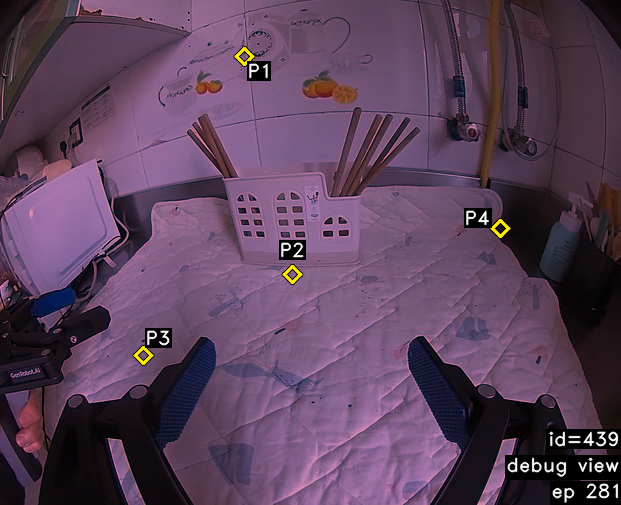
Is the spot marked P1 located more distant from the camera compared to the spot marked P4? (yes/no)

no

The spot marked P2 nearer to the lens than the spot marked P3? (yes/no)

no

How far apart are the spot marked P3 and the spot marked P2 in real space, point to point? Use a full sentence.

The estimated distance from the spot marked P2 to the spot marked P3 is 23.5 cm.

